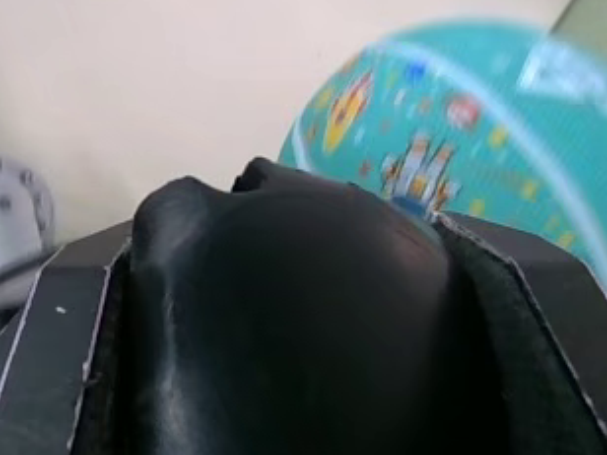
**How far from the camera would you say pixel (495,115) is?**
272 mm

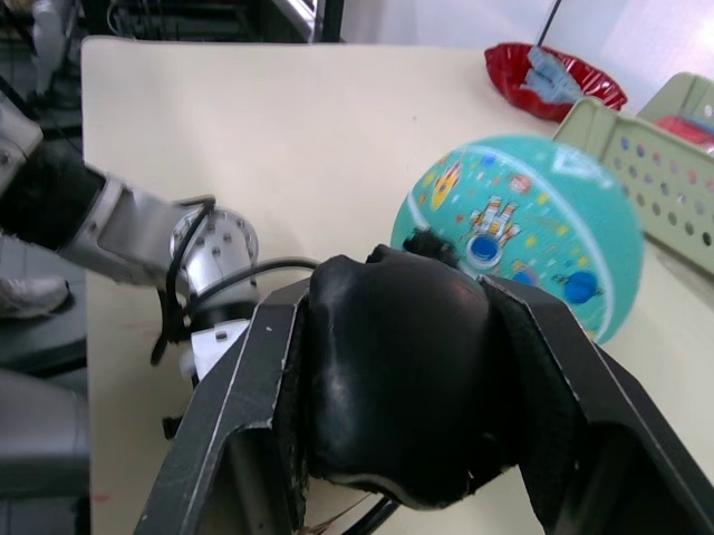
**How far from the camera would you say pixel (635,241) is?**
256 mm

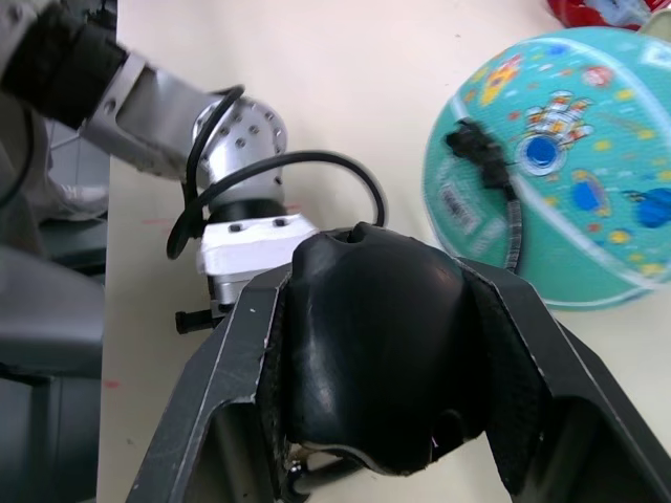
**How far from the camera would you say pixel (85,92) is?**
220 mm

